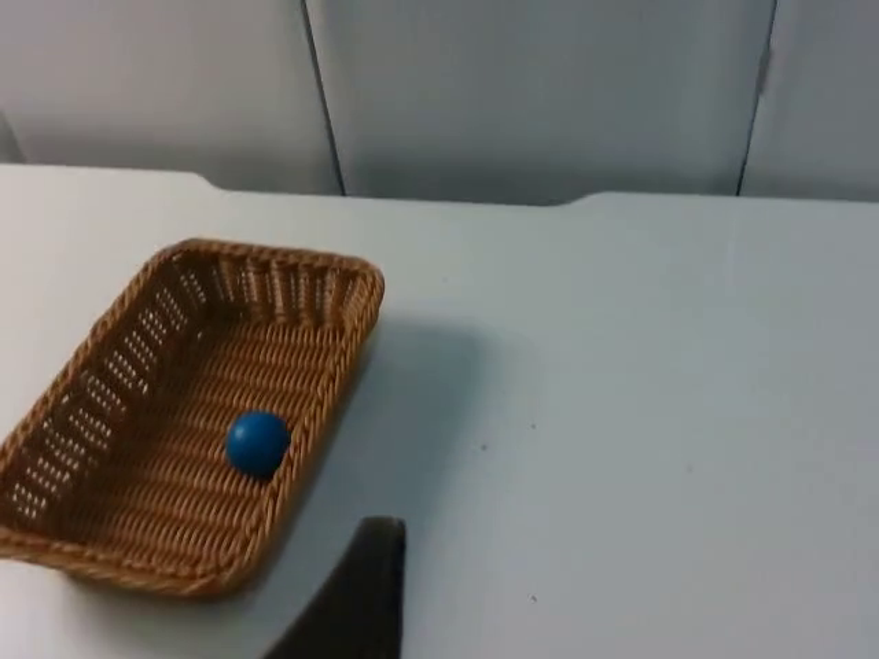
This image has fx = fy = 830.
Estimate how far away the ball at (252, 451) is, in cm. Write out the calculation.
Physical size ≈ 4.1 cm
Edges: (242, 473), (271, 414)
Size in pixels = sqrt((271 - 242)^2 + (473 - 414)^2) = 66 px
Distance from the camera = focal length * physical size / size in pixels = 830 * 4.1 / 66 = 51.6 cm
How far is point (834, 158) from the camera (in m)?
0.737
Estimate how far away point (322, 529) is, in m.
0.521
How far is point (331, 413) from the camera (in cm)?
54.3
